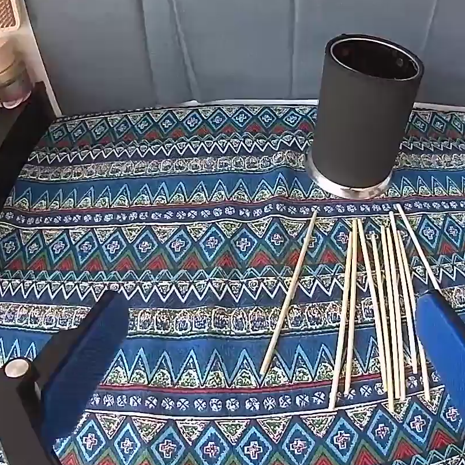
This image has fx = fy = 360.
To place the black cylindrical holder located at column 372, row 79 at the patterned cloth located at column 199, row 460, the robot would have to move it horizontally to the left in the image.
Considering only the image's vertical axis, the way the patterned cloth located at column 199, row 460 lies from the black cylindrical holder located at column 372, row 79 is down.
